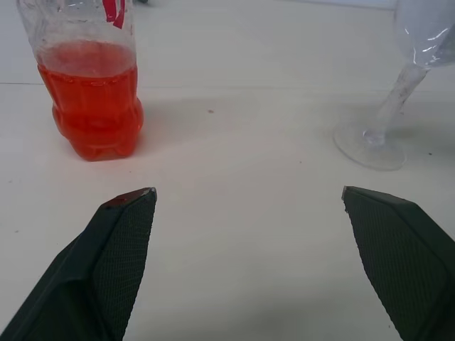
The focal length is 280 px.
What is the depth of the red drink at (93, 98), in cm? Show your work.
True size ≈ 5.4 cm
Opposite edges: (53, 104), (136, 93)
Apparent size = √((136 − 53)² + (104 − 93)²) = 84 px
Depth = focal length × true size / apparent size = 280 × 5.4 / 84 = 18.0 cm
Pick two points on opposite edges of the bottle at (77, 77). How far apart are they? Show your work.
True size ≈ 5.7 cm
Opposite edges: (43, 81), (137, 72)
Apparent size = √((137 − 43)² + (81 − 72)²) = 94 px
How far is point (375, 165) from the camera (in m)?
0.25
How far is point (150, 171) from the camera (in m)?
0.21
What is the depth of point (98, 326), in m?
0.06
